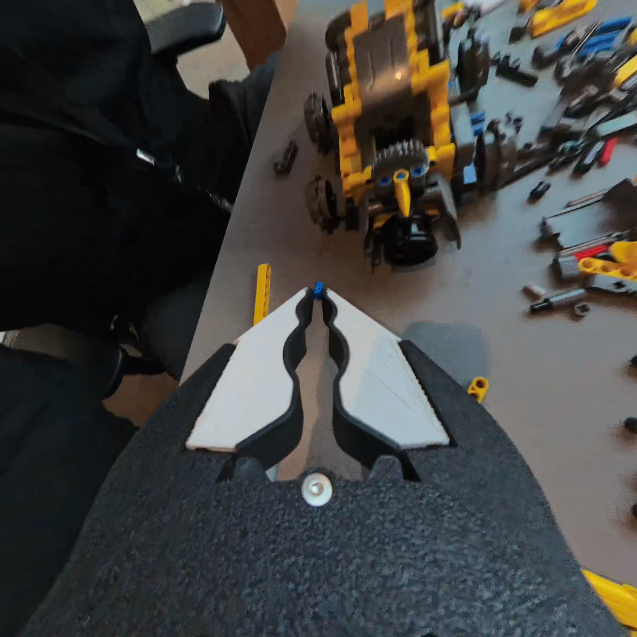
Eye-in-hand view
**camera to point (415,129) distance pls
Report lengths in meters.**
0.151

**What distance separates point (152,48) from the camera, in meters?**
0.431

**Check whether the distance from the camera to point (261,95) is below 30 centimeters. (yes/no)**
no

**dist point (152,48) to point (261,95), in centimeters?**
23.2

